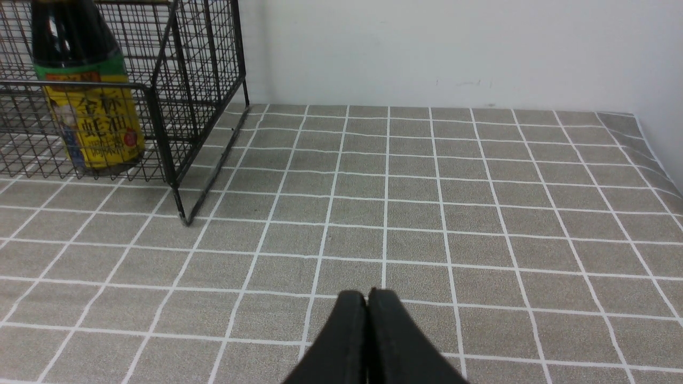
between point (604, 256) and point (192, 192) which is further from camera point (192, 192)
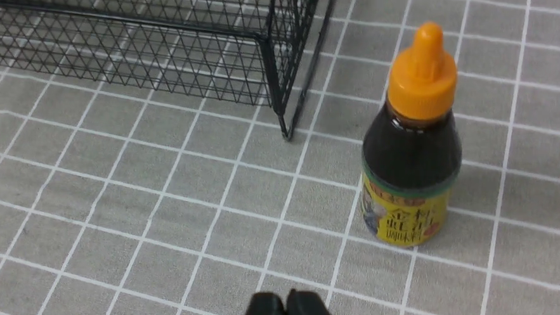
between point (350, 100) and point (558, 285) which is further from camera point (350, 100)
